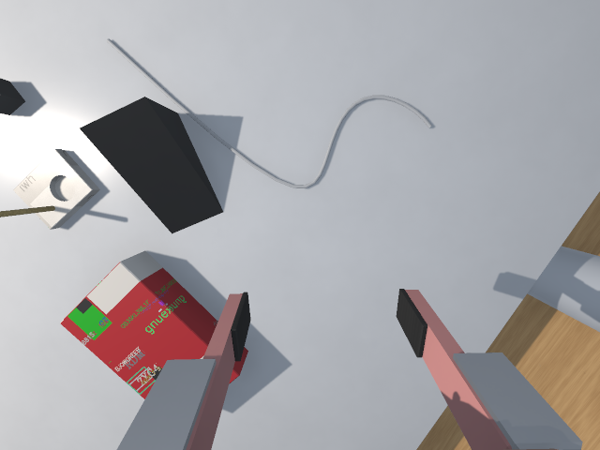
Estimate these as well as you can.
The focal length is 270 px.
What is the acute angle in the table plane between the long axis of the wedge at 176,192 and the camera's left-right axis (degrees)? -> 67
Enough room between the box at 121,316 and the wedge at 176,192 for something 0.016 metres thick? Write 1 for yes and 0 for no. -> 1
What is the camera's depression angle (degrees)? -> 80
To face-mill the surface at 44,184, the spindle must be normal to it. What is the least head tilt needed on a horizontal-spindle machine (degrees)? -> 90
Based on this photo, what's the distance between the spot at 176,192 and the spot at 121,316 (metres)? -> 0.131
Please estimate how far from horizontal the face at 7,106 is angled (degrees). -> 90
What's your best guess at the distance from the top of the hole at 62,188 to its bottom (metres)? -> 0.006
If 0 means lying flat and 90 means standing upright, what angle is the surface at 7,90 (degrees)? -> 90
